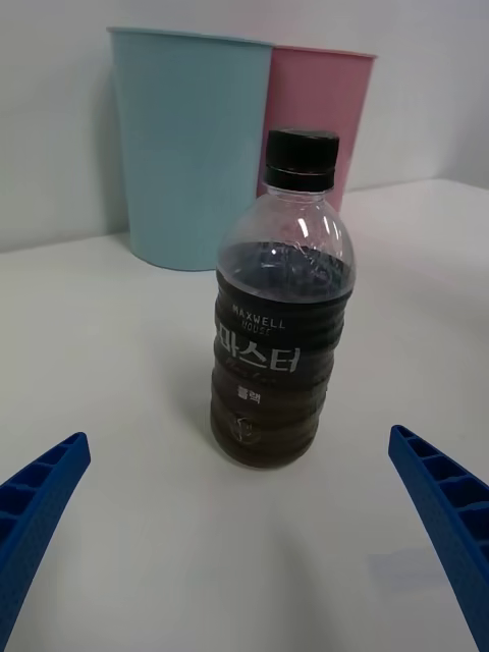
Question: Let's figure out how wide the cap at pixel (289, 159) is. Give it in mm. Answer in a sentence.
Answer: The span of the cap at pixel (289, 159) from edge to edge is 29 mm.

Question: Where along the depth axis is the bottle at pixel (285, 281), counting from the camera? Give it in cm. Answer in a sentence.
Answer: The range from the camera to the bottle at pixel (285, 281) is 17.5 cm.

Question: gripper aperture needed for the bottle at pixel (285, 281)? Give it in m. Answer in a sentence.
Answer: The width across the bottle at pixel (285, 281) works out to 0.062 m.

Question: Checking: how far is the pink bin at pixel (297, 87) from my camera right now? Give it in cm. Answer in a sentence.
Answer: The pink bin at pixel (297, 87) appears at a camera distance of 44.5 cm.

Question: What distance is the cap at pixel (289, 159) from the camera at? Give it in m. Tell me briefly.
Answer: The cap at pixel (289, 159) sits 0.160 m from the camera.

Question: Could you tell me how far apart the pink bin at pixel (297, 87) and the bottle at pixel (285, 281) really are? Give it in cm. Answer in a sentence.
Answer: The pink bin at pixel (297, 87) and the bottle at pixel (285, 281) sit about 37.0 cm from each other.

